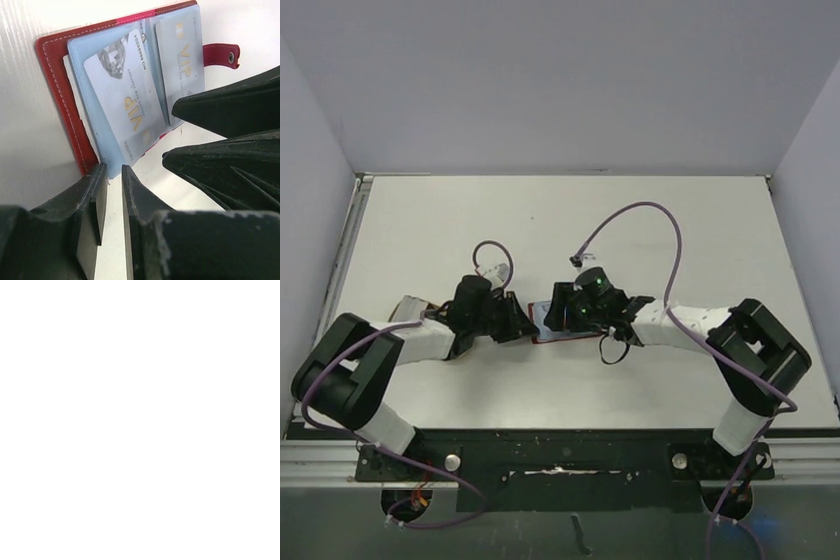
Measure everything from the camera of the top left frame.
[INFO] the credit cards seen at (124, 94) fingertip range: 5 centimeters.
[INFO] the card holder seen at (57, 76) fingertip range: 7 centimeters.
